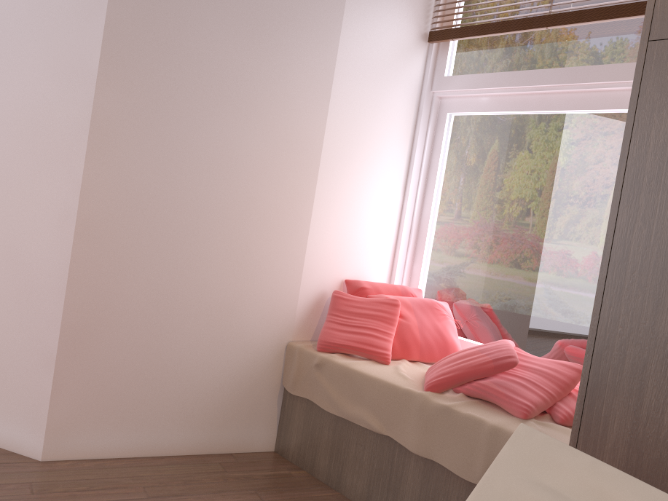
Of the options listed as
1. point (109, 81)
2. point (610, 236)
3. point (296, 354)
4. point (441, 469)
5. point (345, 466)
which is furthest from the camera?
point (296, 354)

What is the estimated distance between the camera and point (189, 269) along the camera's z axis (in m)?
2.76

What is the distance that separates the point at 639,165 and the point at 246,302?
171cm

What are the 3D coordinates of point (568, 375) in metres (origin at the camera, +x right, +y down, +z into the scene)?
(0.87, 0.46, 2.39)

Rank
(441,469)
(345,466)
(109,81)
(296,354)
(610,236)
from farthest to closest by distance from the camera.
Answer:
(296,354) > (345,466) > (109,81) > (441,469) > (610,236)

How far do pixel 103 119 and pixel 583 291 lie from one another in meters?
2.09

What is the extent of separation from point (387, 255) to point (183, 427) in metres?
1.32

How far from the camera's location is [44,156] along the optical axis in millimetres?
2575

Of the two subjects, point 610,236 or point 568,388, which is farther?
point 568,388

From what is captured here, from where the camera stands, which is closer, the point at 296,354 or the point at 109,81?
the point at 109,81

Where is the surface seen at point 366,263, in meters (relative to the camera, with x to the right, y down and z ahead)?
(0.17, 0.07, 3.28)

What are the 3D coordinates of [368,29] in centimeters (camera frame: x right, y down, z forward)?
(16, -105, 307)

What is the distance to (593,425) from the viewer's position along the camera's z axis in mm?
1930

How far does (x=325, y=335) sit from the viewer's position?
291 centimetres

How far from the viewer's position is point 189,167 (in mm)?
2709

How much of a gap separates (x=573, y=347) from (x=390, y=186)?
1189mm

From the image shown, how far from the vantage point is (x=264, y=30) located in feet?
9.15

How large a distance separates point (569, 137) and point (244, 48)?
148cm

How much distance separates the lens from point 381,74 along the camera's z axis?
316 centimetres

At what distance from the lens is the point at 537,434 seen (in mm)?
1325

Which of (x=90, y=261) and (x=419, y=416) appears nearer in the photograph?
(x=419, y=416)

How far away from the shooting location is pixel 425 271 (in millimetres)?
3396

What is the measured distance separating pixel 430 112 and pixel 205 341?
1648 millimetres
